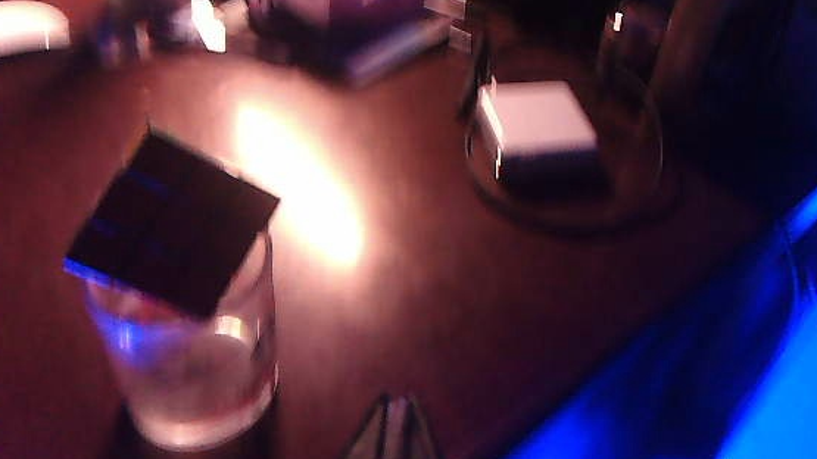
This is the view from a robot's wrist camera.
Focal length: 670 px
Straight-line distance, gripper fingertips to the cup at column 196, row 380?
roughly 23.6 centimeters
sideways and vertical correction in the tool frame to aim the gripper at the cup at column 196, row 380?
10.9 centimeters to the left, 16.1 centimeters down
